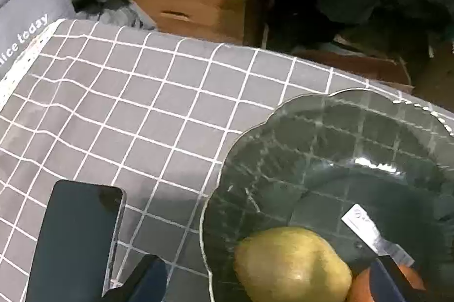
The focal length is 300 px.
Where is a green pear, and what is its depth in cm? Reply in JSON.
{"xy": [288, 269], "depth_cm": 17.7}
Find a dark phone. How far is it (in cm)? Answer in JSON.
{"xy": [75, 249], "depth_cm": 20.6}
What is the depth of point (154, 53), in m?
0.288
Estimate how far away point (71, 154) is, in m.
0.247
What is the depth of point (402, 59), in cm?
68.9
